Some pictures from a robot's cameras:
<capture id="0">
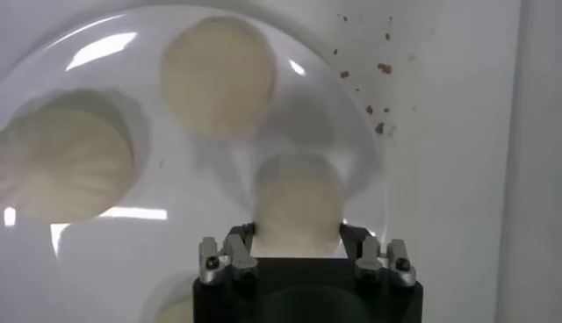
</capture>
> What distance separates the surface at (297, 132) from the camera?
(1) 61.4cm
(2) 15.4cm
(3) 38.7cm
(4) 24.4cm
4
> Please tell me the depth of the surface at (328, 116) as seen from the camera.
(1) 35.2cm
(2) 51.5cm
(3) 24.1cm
3
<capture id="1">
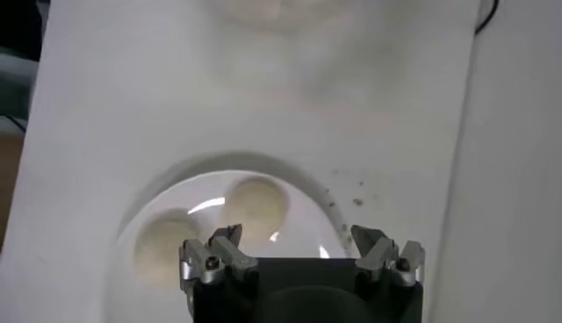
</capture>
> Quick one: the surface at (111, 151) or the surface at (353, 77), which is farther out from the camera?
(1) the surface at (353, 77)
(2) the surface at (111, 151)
1
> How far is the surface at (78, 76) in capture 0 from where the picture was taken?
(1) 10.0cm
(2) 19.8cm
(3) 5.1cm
2
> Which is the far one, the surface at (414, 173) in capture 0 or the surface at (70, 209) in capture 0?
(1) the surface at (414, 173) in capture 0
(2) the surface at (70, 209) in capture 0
1
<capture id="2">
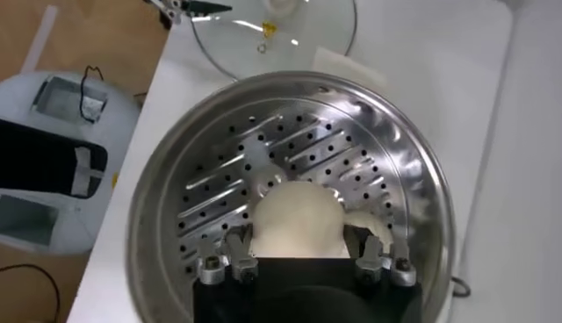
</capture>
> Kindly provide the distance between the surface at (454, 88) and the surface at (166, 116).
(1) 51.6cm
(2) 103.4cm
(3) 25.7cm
1
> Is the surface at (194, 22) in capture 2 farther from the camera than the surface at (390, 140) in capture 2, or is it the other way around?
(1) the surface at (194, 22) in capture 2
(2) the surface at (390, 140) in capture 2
1
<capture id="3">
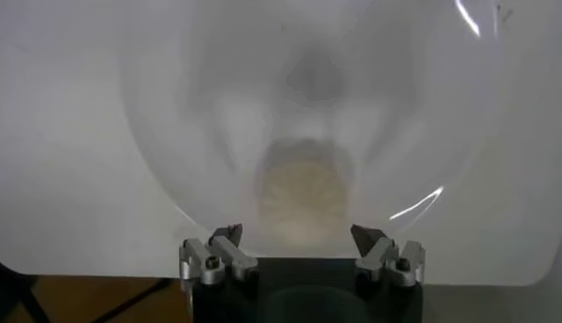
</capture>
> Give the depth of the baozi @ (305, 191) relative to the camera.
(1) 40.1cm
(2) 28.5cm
2
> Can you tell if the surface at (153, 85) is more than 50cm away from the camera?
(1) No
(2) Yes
1
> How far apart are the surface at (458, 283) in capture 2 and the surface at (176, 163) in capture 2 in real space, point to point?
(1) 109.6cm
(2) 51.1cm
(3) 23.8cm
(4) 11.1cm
2
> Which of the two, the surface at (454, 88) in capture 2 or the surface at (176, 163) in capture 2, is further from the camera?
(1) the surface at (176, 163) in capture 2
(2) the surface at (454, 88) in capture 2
2
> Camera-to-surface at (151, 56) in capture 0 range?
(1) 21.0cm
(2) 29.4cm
1
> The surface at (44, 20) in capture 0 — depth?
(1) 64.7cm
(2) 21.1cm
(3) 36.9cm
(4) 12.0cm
2
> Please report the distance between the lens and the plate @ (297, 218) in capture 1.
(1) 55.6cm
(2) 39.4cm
2
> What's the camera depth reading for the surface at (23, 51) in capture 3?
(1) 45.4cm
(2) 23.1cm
2
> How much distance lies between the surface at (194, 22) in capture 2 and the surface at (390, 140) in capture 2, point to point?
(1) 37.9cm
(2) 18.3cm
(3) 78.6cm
1
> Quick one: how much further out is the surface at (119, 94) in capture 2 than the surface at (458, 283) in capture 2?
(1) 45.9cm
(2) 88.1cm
1
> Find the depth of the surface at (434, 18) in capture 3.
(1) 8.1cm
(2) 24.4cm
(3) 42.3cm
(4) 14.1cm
2
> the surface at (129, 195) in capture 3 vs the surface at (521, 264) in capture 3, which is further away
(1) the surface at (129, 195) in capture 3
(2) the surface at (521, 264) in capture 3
2
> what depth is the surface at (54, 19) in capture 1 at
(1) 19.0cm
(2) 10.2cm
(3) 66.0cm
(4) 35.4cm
4
